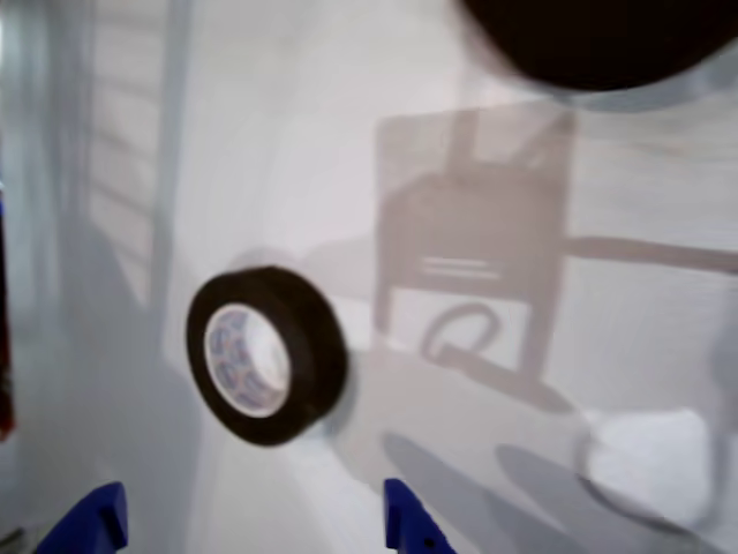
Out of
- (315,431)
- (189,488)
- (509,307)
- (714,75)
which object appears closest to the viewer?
(714,75)

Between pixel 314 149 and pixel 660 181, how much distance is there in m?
0.105

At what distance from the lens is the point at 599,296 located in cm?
10.4

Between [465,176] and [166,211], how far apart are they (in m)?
0.156

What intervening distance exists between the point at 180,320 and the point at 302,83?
140mm

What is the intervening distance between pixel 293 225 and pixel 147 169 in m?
0.104

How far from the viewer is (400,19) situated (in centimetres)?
11.9

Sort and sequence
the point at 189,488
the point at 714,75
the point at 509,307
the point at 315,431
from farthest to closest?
the point at 189,488 → the point at 315,431 → the point at 509,307 → the point at 714,75

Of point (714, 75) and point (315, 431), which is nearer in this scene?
point (714, 75)

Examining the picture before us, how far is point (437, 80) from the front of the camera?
11.6 cm

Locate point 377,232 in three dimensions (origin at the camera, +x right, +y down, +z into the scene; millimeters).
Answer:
(4, -17, 137)

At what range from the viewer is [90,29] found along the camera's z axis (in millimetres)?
216

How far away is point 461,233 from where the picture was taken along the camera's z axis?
121 millimetres

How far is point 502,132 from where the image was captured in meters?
0.109

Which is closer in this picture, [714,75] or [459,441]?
[714,75]

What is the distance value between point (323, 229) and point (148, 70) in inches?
5.00

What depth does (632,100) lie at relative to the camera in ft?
0.303

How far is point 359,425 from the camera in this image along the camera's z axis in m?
0.158

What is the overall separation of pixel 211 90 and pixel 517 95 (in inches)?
4.99

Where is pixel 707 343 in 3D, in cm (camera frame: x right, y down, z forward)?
(7.9, 1.4, 9.3)

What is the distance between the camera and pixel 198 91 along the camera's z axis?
17.4 centimetres

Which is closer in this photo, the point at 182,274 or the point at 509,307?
the point at 509,307

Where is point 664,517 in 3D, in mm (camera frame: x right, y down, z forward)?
(79, 62, 104)
